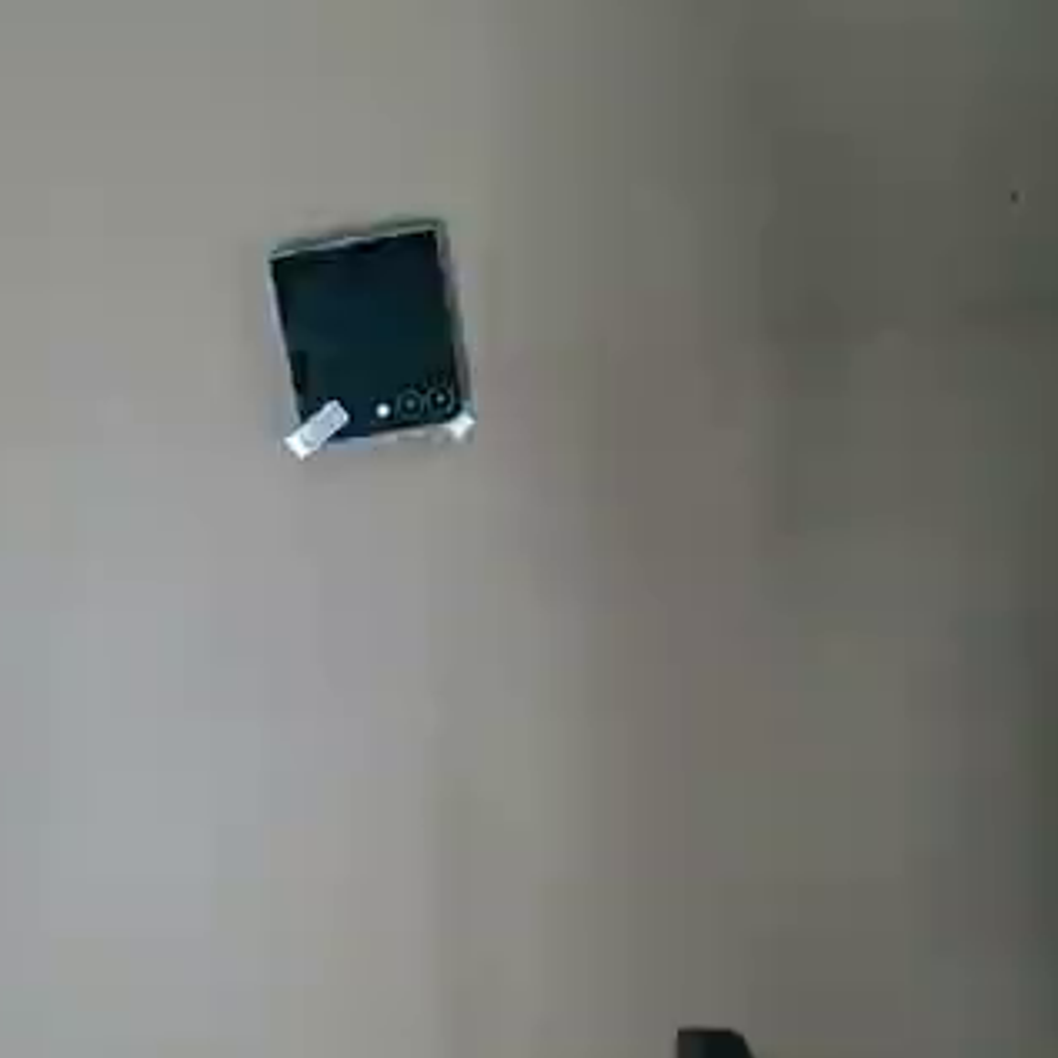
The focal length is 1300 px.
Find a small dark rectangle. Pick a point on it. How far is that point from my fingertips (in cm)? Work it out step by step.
Where the fingertips would meet: at (307, 1049), depth ≈ 15.6 cm
Small dark rectangle: at (358, 295), depth ≈ 55.1 cm
Forward = object depth - fingertip depth = 55.1 - 15.6 = 39.5 cm
Right of the fingertips ≈ 0.1 cm
Down from the fingertips ≈ -19.3 cm
Total distance = sqrt(forward^2 + right^2 + down^2) = sqrt(39.5^2 + 0.1^2 + (-19.3)^2) = 44.0 cm
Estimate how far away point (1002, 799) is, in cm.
59.4
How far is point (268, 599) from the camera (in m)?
0.581
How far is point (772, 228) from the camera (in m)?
0.552
